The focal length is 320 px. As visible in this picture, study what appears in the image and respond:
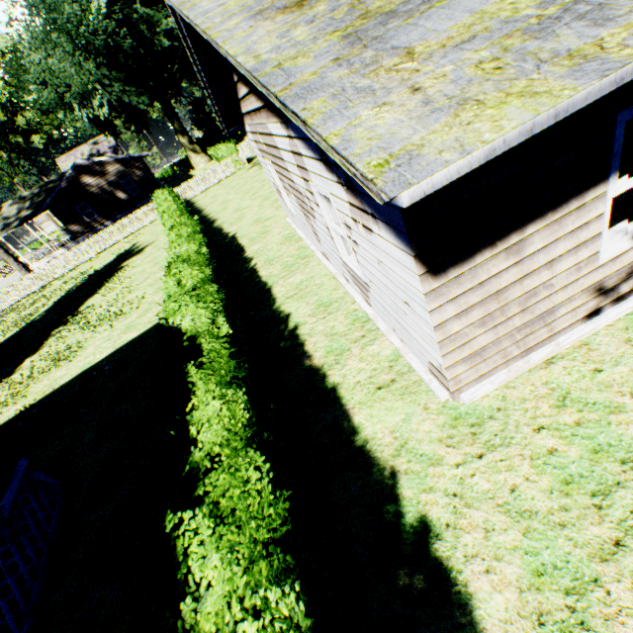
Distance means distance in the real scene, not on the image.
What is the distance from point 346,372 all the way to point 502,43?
464cm

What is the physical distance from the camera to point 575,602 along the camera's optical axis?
2.60 meters

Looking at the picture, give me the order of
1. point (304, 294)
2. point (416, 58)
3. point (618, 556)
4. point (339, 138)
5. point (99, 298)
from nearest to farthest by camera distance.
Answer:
point (339, 138), point (416, 58), point (618, 556), point (304, 294), point (99, 298)

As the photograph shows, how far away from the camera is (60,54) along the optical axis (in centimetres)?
2984

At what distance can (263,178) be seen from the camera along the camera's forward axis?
843 inches

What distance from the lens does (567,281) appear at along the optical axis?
363 cm

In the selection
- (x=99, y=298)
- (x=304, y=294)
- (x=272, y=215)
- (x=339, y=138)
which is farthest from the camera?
(x=99, y=298)

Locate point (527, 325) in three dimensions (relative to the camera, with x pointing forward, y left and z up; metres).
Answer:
(3.83, -2.55, -0.11)

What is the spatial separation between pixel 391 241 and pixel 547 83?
202cm

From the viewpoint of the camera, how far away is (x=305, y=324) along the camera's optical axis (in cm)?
702

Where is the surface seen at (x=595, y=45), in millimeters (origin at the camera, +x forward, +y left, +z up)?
(1200, -1060, 1026)

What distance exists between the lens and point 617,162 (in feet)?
9.80

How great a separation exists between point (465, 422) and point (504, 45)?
381 centimetres

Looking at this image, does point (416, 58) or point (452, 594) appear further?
point (452, 594)

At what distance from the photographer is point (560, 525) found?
9.75ft

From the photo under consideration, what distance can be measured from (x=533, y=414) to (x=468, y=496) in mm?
1259

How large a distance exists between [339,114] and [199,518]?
10.4ft

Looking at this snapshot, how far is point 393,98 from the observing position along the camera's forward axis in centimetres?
142

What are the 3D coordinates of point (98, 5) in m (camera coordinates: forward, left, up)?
(24.88, 17.14, 24.45)

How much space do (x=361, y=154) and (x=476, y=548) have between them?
371 cm

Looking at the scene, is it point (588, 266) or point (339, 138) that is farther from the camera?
point (588, 266)

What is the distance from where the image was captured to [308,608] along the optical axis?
6.86 ft

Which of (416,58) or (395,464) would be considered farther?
(395,464)
